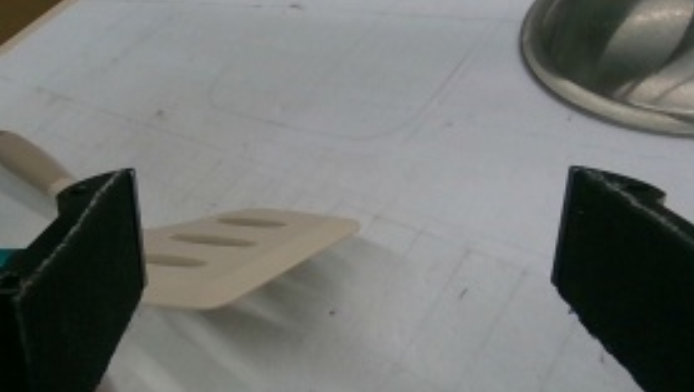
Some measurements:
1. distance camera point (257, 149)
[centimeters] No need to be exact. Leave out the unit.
27
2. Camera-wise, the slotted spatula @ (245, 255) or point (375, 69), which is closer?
slotted spatula @ (245, 255)
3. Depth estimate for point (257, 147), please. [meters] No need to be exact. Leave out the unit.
0.27
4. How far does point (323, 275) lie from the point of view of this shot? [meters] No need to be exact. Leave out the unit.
0.20
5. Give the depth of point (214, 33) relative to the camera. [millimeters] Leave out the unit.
376
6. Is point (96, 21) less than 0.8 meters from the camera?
yes
